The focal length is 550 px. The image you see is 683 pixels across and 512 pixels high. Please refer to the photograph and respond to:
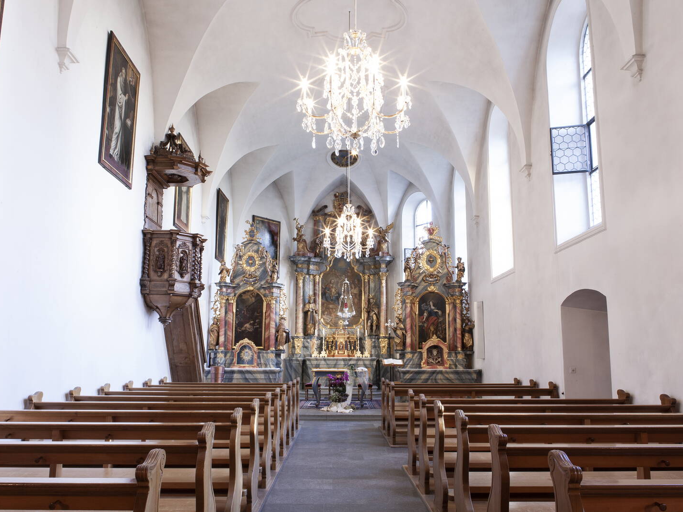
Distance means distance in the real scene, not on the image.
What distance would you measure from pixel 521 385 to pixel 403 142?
8481 millimetres

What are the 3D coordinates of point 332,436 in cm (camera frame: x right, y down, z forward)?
(-15, 303, 932)

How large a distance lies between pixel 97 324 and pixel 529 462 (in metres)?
6.23

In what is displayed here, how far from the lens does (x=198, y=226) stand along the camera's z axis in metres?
14.0

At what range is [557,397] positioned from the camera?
8.96m

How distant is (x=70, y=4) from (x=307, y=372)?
12635 millimetres

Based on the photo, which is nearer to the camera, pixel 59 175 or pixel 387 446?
pixel 59 175

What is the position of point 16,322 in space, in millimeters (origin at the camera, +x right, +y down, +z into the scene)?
(-3294, 676, 5667)

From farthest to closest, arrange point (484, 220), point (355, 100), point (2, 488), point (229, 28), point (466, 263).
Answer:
point (466, 263)
point (484, 220)
point (229, 28)
point (355, 100)
point (2, 488)

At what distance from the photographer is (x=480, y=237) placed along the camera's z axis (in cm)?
1425

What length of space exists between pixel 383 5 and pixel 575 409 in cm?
776

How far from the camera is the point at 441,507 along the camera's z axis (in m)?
4.91

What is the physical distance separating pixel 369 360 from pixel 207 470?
13.8 m

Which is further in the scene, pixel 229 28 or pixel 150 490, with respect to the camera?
pixel 229 28

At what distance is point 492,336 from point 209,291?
25.8 ft

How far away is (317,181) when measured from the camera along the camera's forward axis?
19387 mm

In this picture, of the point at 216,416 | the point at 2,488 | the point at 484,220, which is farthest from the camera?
the point at 484,220

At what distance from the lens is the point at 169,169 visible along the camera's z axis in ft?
32.3

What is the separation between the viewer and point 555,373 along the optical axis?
9315 mm

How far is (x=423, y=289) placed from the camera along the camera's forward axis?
15.6m

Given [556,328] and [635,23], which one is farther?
[556,328]

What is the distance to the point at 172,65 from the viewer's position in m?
10.2

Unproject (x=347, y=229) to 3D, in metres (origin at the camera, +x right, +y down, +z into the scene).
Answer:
(0.15, -0.69, 14.57)
